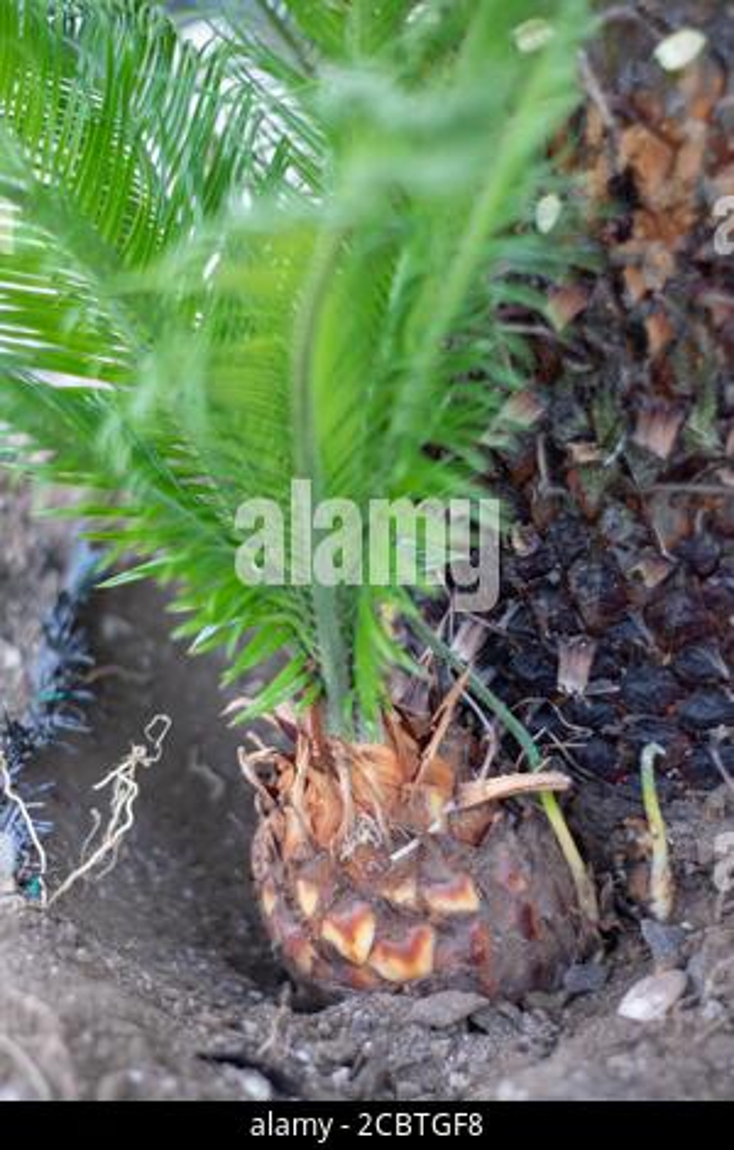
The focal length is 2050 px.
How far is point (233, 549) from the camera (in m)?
0.63
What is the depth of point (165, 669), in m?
0.92
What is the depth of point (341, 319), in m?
0.56
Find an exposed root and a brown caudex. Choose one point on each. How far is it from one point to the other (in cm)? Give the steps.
Exposed root: pixel (118, 808), depth ≈ 72.9 cm
Brown caudex: pixel (409, 869), depth ≈ 68.6 cm
Offset in the image plane ≈ 10.4 cm
Depth offset = 72.9 - 68.6 = 4.3 cm
Total distance = √(offset in the image plane² + depth offset²) = √(10.4² + 4.3²) = 11.3 cm
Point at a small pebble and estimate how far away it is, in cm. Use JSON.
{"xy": [446, 1009], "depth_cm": 68.8}
